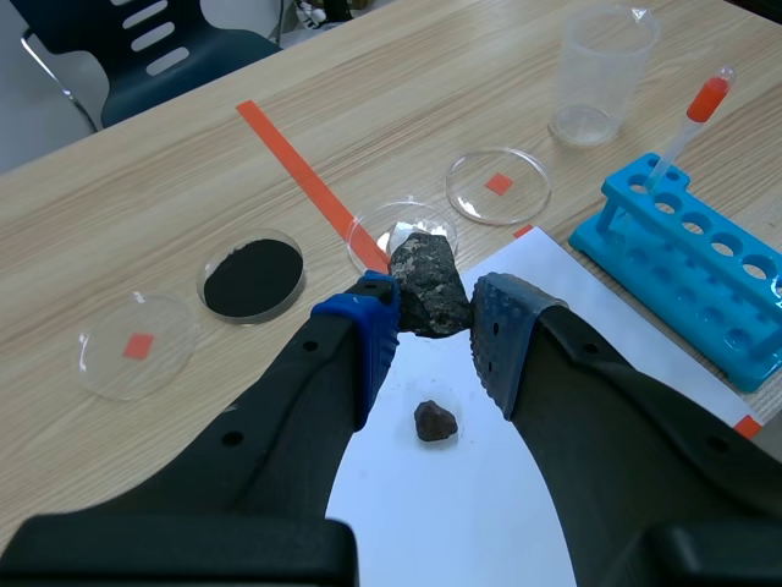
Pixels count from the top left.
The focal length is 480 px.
- Give your best guess for how wide the dark grey mineral at <435, 422> is. I need it in cm. Use a full sentence.
- A grasp on the dark grey mineral at <435, 422> requires a jaw opening of about 2.4 centimetres.
- Quick one: depth of the dark grey mineral at <435, 422>, in cm? Use a full sentence.
- Measured from the camera, the dark grey mineral at <435, 422> is 30.3 centimetres away.
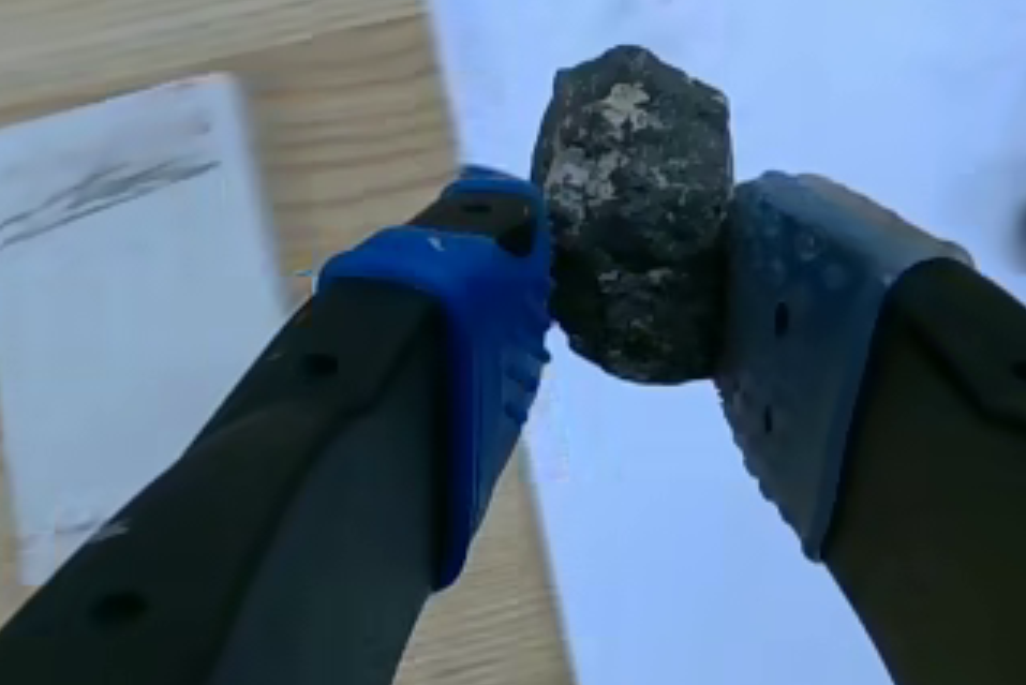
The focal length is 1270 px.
- Quick one: depth of the dark grey mineral at <635, 136>, in cm? Use a full sentence.
- Measured from the camera, the dark grey mineral at <635, 136> is 13.8 centimetres away.
